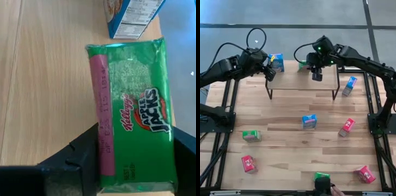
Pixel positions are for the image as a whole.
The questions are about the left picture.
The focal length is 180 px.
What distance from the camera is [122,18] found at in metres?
0.20

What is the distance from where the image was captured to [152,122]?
0.245 ft

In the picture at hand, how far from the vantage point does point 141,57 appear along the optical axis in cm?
8.1

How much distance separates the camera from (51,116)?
0.19m

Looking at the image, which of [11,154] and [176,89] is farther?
[176,89]

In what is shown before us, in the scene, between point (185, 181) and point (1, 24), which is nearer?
point (185, 181)

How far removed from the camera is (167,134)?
7.4 centimetres

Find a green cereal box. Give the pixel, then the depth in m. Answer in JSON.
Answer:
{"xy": [134, 111], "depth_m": 0.076}

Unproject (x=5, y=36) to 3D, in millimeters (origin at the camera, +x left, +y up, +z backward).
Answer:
(181, 121, -364)

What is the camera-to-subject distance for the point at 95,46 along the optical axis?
86mm

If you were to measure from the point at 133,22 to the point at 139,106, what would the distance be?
6.37 inches

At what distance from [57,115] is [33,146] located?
38 millimetres

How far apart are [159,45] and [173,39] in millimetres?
1807

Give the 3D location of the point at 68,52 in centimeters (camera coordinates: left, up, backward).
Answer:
(3.5, 5.5, -21.8)

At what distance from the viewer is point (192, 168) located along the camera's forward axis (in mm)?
63

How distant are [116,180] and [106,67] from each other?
50 millimetres

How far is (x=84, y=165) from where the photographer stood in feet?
0.21

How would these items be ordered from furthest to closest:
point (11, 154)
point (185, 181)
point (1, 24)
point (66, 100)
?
point (1, 24) > point (66, 100) > point (11, 154) > point (185, 181)
